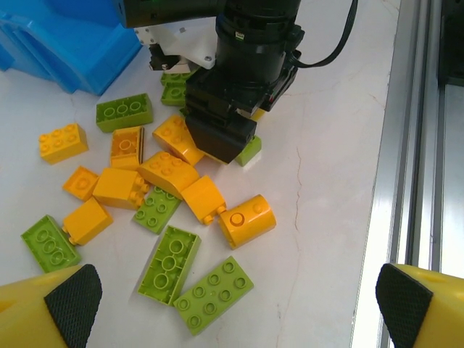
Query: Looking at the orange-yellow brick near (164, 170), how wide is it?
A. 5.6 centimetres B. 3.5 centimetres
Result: B
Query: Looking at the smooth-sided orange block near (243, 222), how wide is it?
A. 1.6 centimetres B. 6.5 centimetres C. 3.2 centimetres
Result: C
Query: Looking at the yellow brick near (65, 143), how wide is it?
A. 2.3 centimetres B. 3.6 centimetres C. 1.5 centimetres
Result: B
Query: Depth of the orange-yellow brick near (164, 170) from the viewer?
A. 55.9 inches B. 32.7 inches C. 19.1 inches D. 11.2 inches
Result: D
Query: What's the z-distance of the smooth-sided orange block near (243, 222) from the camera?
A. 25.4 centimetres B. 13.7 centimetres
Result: A
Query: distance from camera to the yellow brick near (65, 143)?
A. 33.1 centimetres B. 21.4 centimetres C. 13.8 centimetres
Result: A
